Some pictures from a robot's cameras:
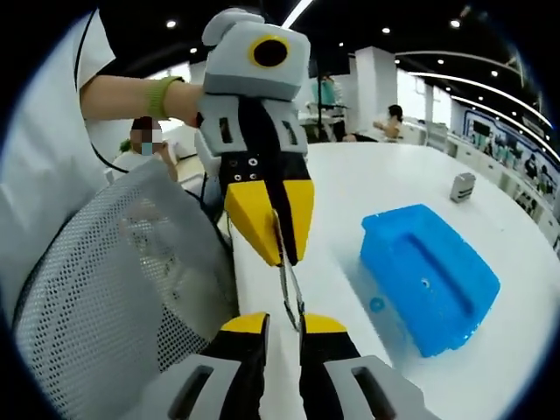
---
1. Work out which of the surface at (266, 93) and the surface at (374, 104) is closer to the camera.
The surface at (266, 93)
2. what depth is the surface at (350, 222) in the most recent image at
About 27.3 centimetres
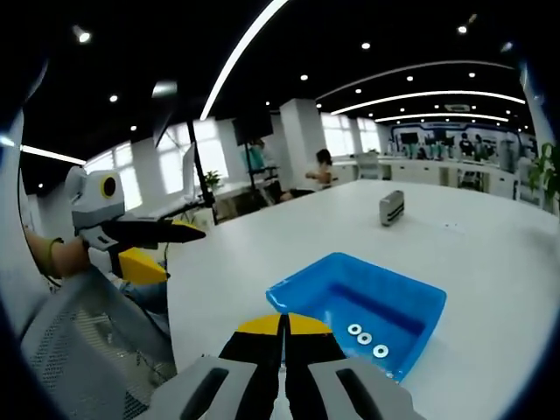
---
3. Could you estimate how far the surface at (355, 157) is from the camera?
About 283.6 centimetres
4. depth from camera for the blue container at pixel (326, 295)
About 23.9 centimetres
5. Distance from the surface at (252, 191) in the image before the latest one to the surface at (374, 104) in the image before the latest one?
About 418.4 centimetres
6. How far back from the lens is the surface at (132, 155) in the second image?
About 302.5 centimetres
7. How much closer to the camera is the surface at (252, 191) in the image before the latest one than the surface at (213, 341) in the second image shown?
9.8 centimetres
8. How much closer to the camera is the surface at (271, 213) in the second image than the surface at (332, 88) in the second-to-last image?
70.0 centimetres
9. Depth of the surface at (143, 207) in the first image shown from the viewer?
About 14.0 centimetres
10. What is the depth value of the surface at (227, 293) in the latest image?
About 28.9 centimetres
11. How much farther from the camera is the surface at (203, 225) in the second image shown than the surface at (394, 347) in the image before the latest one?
49.5 centimetres
